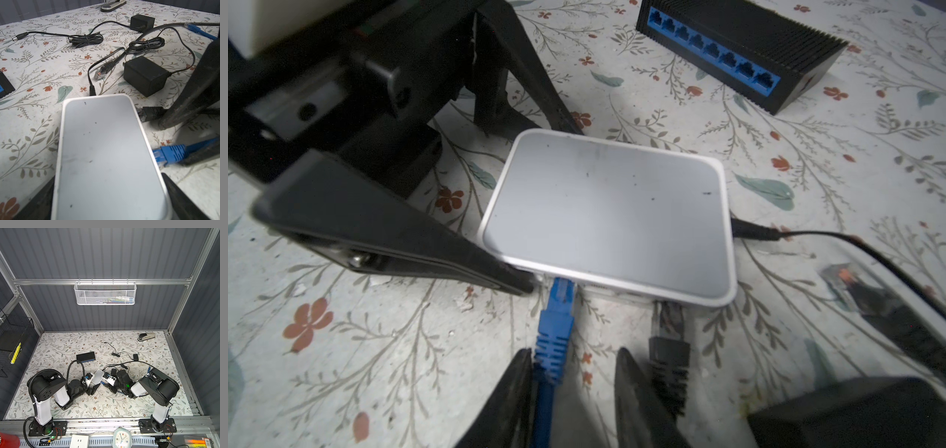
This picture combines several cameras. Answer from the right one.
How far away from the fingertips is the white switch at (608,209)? I'd put it at 58 millimeters.
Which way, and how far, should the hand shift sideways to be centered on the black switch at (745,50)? 121 millimeters right, more or less.
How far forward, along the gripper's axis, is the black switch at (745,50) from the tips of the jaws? 142 millimeters in the pointing direction.
